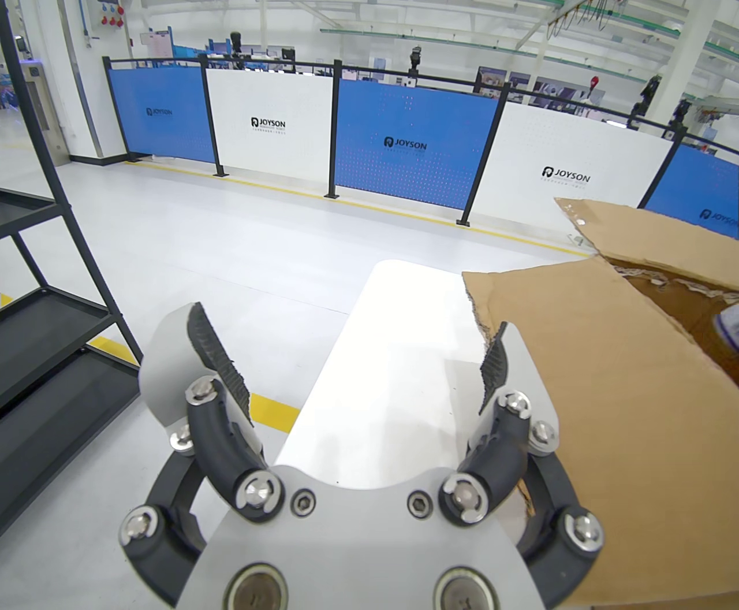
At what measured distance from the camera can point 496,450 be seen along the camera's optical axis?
6.8cm

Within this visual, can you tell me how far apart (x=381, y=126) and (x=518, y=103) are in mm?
1189

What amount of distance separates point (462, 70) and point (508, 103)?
86.78 inches

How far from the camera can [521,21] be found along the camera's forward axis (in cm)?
330.9

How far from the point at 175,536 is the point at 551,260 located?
2897mm

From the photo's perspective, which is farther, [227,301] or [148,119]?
[148,119]

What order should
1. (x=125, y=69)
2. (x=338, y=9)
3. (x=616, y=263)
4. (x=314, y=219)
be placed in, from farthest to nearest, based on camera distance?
(x=338, y=9) > (x=125, y=69) > (x=314, y=219) > (x=616, y=263)

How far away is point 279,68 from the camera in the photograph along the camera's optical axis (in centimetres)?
274.1

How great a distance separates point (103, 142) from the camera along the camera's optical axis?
3102 mm

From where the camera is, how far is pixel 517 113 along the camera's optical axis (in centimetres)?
222.5

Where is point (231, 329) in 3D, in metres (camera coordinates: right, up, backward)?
(-0.604, -0.077, -1.294)

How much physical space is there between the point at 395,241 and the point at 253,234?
1122mm

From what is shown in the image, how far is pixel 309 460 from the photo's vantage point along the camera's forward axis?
0.224m

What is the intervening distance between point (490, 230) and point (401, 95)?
4.862 ft

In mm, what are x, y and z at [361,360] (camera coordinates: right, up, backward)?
(3, -54, -318)

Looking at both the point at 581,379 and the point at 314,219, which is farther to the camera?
the point at 314,219

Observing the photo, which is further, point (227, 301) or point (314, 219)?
point (314, 219)

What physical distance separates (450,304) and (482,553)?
1.331ft

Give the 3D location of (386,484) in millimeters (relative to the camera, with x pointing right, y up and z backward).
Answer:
(22, -136, -216)

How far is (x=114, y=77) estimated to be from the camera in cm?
290.5

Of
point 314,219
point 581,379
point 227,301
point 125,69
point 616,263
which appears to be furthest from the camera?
point 125,69

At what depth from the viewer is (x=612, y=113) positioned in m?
2.146

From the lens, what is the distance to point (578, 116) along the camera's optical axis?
2180 millimetres
